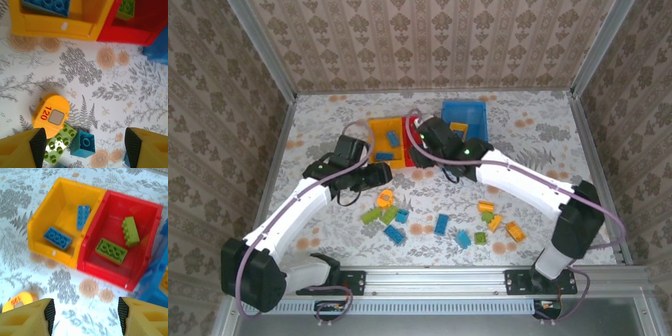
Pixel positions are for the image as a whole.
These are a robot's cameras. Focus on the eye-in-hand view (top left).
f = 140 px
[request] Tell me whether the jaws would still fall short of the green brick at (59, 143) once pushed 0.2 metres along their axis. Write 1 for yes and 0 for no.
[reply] 0
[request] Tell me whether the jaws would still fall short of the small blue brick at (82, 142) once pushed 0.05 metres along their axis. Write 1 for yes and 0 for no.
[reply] 1
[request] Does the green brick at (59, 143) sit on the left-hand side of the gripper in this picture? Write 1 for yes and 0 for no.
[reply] 1
